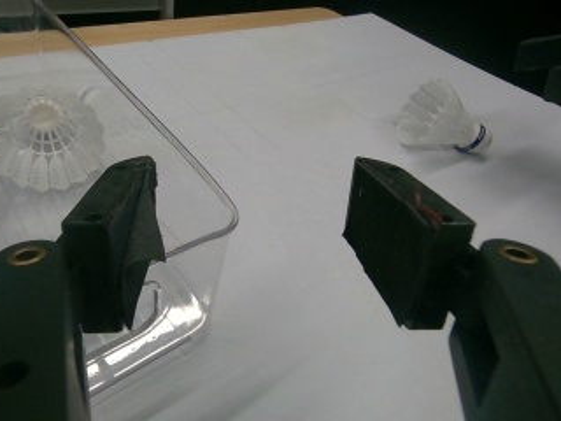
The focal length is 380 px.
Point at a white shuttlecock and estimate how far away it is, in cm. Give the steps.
Location: (435, 127)
Endpoints: (443, 148), (448, 83)
Size in the image = √((448 − 443)² + (148 − 83)²) = 65 px
Real size ≈ 5.6 cm
Depth = focal length × real size ÷ size in the image = 380 × 5.6 ÷ 65 = 32.7 cm
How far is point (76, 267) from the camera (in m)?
0.075
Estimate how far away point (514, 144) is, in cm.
38.4
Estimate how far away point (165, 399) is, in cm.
16.3
